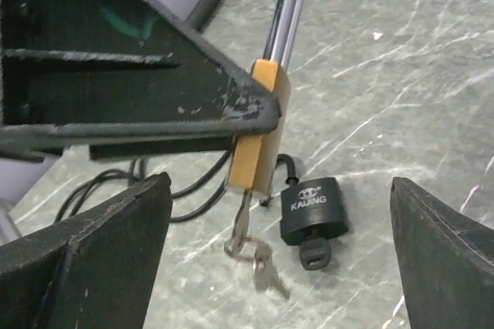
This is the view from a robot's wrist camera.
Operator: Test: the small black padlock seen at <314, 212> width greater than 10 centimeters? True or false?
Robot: false
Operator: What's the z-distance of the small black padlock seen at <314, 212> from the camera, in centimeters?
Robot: Close to 38.0 centimeters.
